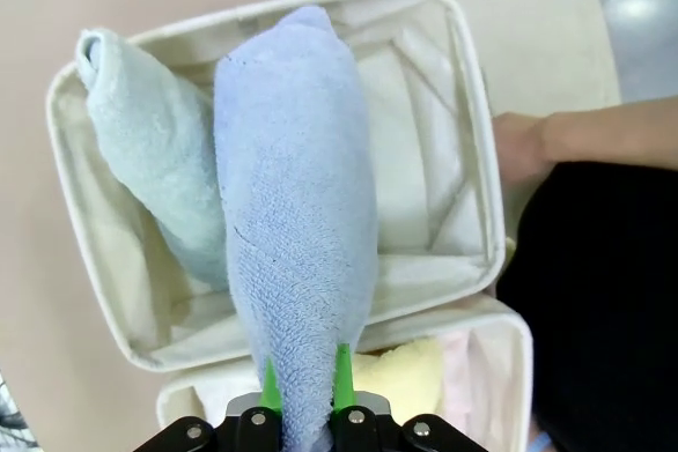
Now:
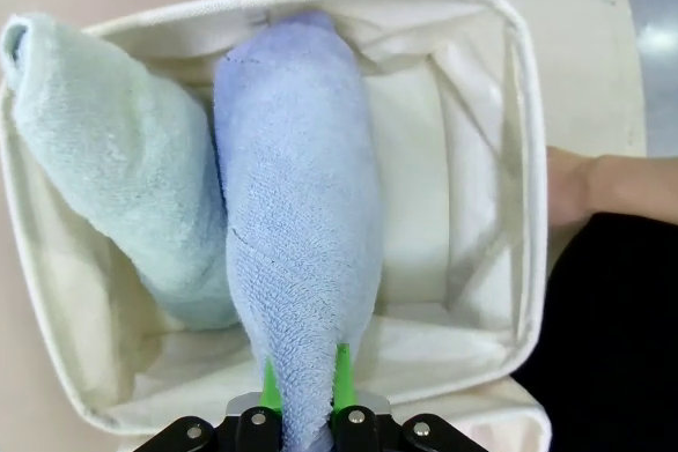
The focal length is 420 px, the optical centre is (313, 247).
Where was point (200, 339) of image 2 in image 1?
[222, 297]
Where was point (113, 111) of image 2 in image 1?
[156, 98]
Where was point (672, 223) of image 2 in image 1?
[620, 158]
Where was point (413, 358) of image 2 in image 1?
[402, 283]
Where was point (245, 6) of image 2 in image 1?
[241, 17]
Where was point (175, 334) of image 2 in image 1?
[200, 297]
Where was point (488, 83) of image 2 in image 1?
[440, 57]
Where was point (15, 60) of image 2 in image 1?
[89, 60]
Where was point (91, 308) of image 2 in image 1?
[133, 268]
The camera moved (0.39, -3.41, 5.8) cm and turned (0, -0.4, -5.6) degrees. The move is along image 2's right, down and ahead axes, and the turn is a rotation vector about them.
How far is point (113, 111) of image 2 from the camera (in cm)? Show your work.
Same point in image 1: (156, 98)
Lens distortion: too large to triangulate
Depth ≈ 14.6 cm
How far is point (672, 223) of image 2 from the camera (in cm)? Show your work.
Same point in image 1: (620, 158)
Lens distortion: too large to triangulate
Depth ≈ 24.5 cm
